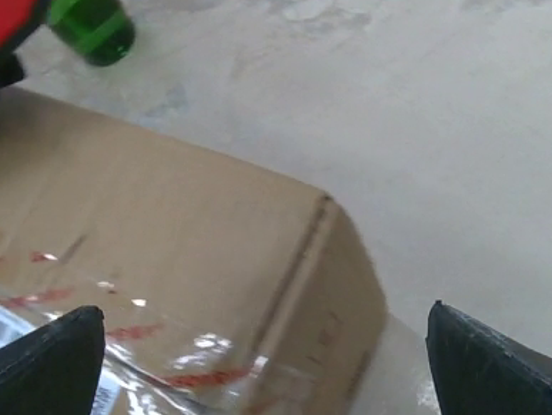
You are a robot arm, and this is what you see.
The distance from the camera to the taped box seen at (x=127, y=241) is twenty-three centimetres.
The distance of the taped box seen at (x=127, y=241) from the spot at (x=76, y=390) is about eleven centimetres.
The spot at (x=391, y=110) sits forty-three centimetres from the camera.
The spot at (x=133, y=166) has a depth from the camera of twenty-five centimetres.
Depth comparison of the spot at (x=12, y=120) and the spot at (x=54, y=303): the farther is the spot at (x=12, y=120).
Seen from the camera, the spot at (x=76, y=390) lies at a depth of twelve centimetres.
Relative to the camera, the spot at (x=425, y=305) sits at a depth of thirty-seven centimetres.
